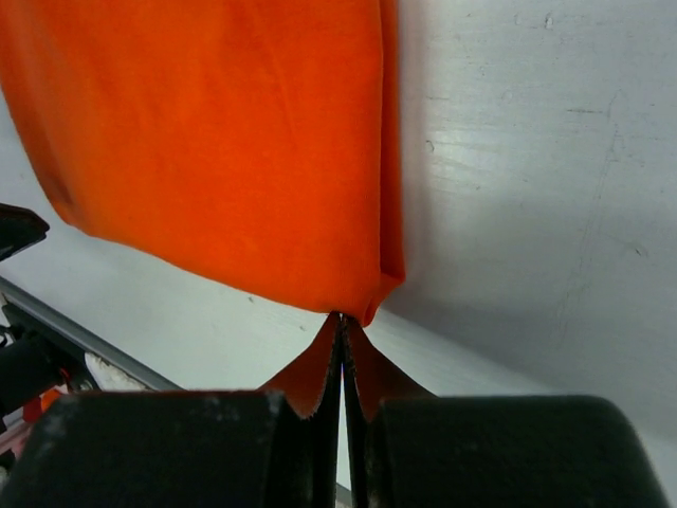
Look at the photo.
depth excess of the surface at (144, 180) over the surface at (273, 43)	56 millimetres
depth excess of the surface at (148, 234) over the surface at (554, 326)	68 millimetres
depth excess of the surface at (174, 275) over the surface at (352, 41)	131 millimetres
the surface at (591, 306) camera depth	111 millimetres
point-to-point distance the surface at (352, 41)–the surface at (148, 234)	129 millimetres
